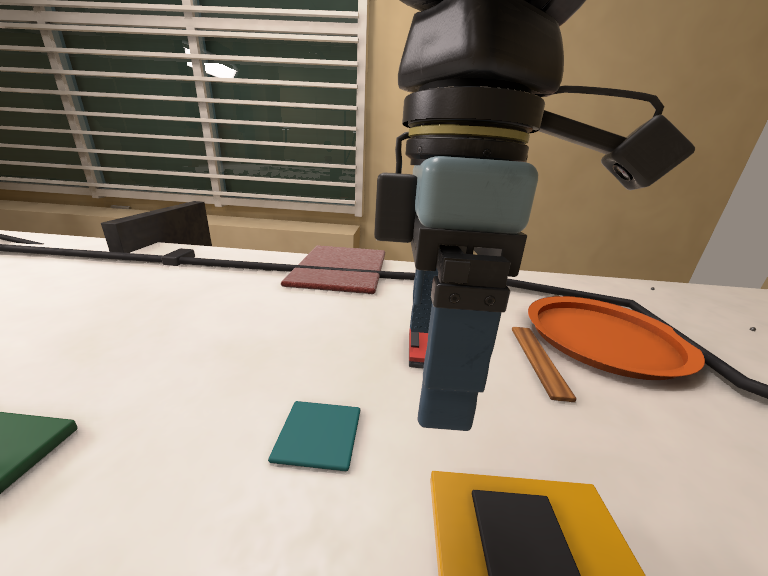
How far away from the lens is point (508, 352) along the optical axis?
0.63 m

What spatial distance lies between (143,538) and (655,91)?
3.31m

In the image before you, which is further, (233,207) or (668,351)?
(233,207)

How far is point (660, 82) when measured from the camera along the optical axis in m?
2.19

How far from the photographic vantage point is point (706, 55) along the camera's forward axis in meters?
2.12

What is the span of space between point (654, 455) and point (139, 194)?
3486mm

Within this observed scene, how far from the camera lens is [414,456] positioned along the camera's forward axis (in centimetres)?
40.2

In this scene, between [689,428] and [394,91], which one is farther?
[394,91]

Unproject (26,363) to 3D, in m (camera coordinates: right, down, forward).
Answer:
(-0.593, 0.125, 0.521)

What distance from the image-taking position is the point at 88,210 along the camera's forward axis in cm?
271.9

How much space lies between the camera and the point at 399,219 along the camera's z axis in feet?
0.56

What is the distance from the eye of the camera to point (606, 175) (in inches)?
96.66

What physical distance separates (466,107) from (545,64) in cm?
4.3

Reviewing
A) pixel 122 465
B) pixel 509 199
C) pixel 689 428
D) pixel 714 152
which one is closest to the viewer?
pixel 509 199

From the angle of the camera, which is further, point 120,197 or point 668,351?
point 120,197

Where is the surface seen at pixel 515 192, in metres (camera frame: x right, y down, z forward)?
(0.055, -0.040, 0.132)

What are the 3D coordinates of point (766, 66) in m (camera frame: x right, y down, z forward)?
(2.576, -1.492, 2.114)

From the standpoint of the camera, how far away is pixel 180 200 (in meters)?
2.67

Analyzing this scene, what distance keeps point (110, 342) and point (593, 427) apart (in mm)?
834

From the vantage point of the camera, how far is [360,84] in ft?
7.31

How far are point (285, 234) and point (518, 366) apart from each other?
88.18 inches

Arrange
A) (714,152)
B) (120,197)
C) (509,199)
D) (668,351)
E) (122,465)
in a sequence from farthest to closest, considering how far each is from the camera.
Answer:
(120,197)
(714,152)
(668,351)
(122,465)
(509,199)

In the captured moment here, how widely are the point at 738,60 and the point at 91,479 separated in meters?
3.68
